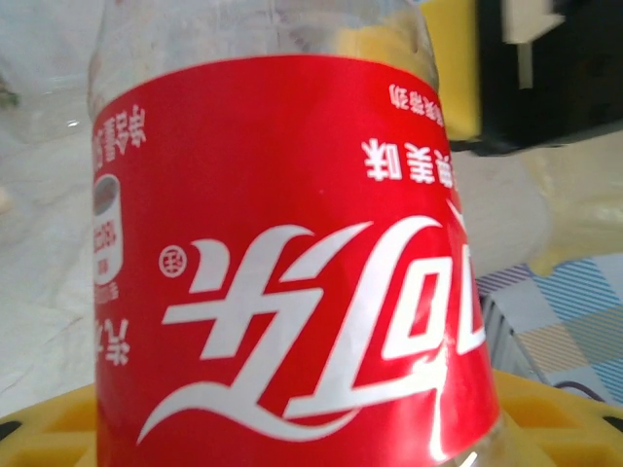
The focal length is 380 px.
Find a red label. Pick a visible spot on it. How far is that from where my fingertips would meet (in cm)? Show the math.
Where the fingertips would meet: at (309, 379), depth ≈ 9.3 cm
Red label: at (288, 321), depth ≈ 5.0 cm
Ahead = object depth - fingertip depth = 5.0 - 9.3 = -4.3 cm
Right of the fingertips ≈ -0.3 cm
Down from the fingertips ≈ -2.4 cm
Distance = √(ahead² + right² + down²) = √((-4.3)² + (-0.3)² + (-2.4)²) = 4.9 cm
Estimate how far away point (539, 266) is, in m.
0.358
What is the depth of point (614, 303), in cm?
56.5
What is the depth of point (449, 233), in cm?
6.2
